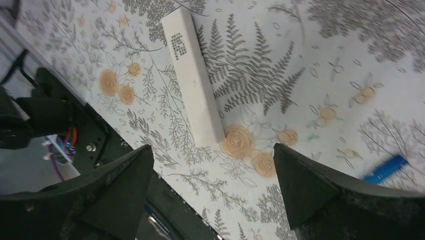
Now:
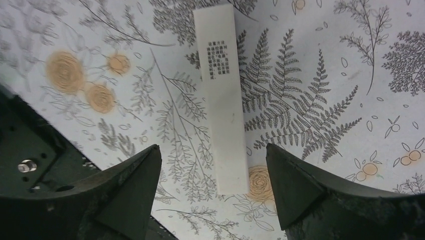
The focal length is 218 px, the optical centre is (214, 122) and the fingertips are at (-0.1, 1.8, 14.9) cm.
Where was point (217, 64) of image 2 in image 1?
[178, 49]
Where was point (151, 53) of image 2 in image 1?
[150, 57]
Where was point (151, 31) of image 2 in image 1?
[148, 42]
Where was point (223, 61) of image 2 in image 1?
[182, 46]
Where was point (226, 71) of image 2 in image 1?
[185, 52]
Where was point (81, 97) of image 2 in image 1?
[117, 96]
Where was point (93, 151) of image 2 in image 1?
[126, 133]
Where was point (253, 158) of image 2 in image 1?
[226, 120]
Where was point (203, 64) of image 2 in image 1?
[171, 51]
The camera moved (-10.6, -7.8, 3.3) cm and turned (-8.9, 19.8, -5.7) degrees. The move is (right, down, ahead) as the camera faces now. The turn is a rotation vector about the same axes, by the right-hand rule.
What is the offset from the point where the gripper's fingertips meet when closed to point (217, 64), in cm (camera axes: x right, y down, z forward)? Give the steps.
Match in image 1: (178, 49)
Lens distortion: small
Without the rotation = (178, 49) rotated by (8.9, -19.8, 5.7) degrees = (97, -12)
Shift in x = 97 − 217 = -120 px
Pixels from centre = 97 − 214 = -117 px
Depth = (focal length × move right − pixels from centre × move ahead) / shift = (218 × (-10.6) − (-117) × 3.3) / (-120) = (-2310.8 − (-386.1)) / (-120) = -1924.7 / (-120) = 16.0 cm
Right of the camera = (x − centre x) × depth / focal length = (217 − 214) × 16.0 / 218 = 0.2 cm
Down from the camera = (y − centre y) × depth / focal length = (64 − 122) × 16.0 / 218 = -4.3 cm
Offset = (right, down, depth) − fingertips = (0.2, -4.3, 16.0) − (-0.1, 1.8, 14.9) = (0.3, -6.1, 1.1) cm
Between the fingers? no
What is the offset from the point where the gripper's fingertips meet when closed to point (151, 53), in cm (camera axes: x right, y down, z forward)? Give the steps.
Match in image 1: (150, 57)
Lens distortion: small
Without the rotation = (150, 57) rotated by (8.9, -19.8, 5.7) degrees = (57, -11)
Shift in x = 57 − 151 = -94 px
Pixels from centre = 57 − 214 = -157 px
Depth = (focal length × move right − pixels from centre × move ahead) / shift = (218 × (-10.6) − (-157) × 3.3) / (-94) = (-2310.8 − (-518.1)) / (-94) = -1792.7 / (-94) = 19.1 cm
Right of the camera = (x − centre x) × depth / focal length = (151 − 214) × 19.1 / 218 = -5.5 cm
Down from the camera = (y − centre y) × depth / focal length = (53 − 122) × 19.1 / 218 = -6.0 cm
Offset = (right, down, depth) − fingertips = (-5.5, -6.0, 19.1) − (-0.1, 1.8, 14.9) = (-5.4, -7.8, 4.2) cm
Between the fingers? no
